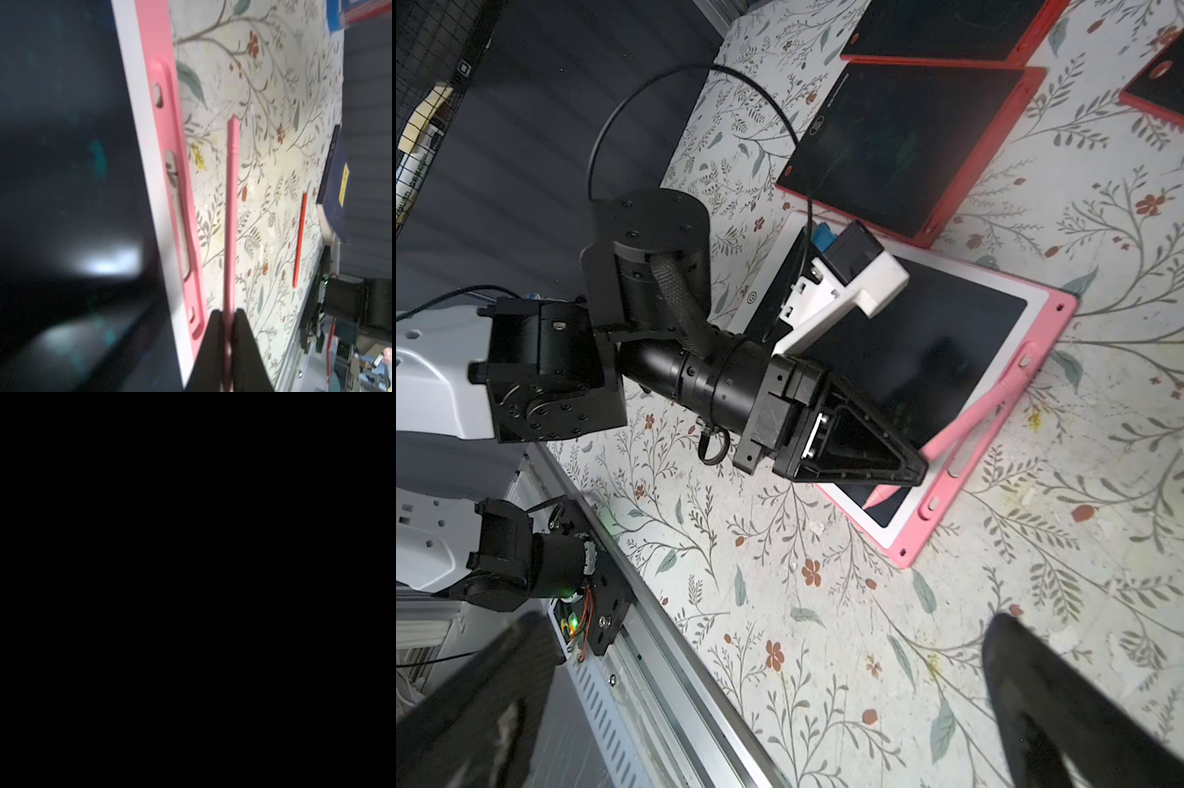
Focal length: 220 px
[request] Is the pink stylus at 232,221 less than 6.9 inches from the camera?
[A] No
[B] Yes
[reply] [B]
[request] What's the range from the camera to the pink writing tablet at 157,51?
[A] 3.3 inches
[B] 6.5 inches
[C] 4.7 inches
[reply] [A]
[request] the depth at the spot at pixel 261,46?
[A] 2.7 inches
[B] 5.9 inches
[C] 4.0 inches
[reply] [B]
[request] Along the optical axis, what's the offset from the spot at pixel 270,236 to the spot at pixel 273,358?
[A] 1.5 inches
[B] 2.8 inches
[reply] [A]
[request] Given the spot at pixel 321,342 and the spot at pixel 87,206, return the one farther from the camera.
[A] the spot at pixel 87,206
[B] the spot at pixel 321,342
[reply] [B]
